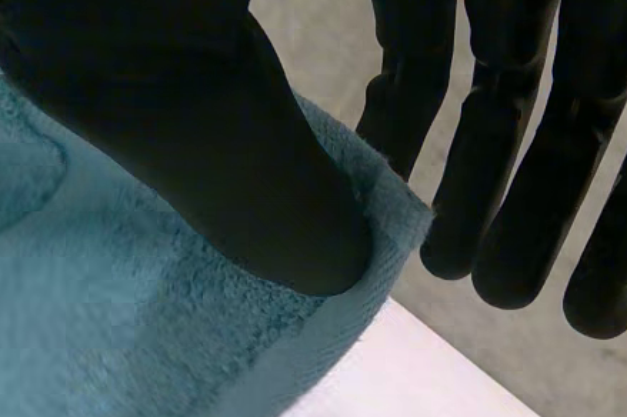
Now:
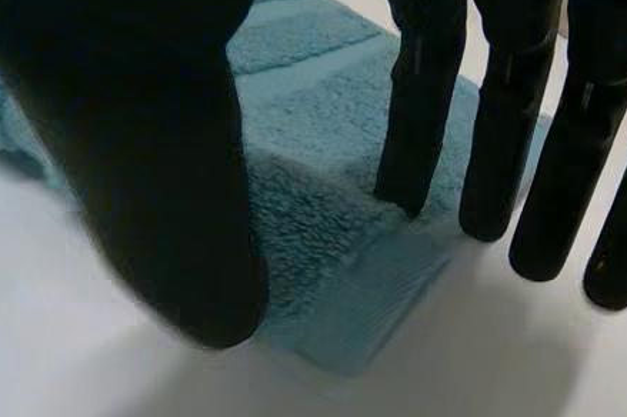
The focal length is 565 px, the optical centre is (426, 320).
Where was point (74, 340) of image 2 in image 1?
out of view
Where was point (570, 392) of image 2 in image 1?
out of view
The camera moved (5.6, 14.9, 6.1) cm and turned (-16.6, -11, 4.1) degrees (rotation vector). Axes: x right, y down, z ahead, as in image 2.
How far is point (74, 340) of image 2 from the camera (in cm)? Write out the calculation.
Match in image 1: out of view, so can't triangulate
Estimated depth ≈ 10.6 cm
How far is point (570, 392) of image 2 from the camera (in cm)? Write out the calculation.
Match in image 1: out of view, so can't triangulate
Estimated depth ≈ 16.8 cm
